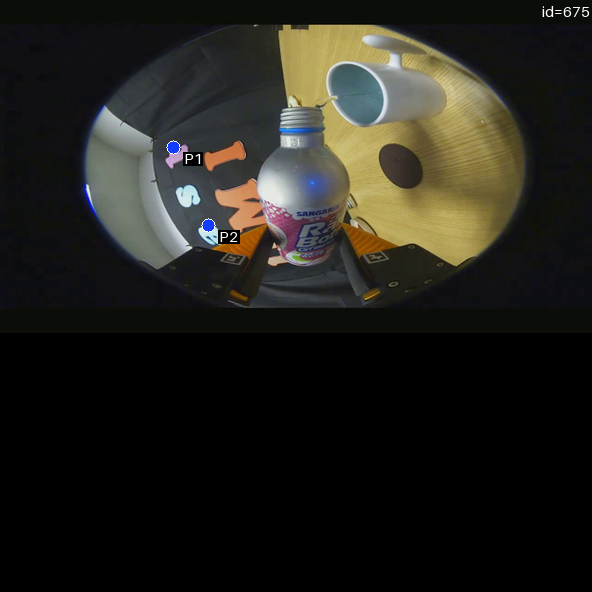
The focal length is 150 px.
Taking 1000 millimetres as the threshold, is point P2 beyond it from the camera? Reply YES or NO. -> NO
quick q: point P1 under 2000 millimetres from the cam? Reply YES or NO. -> YES
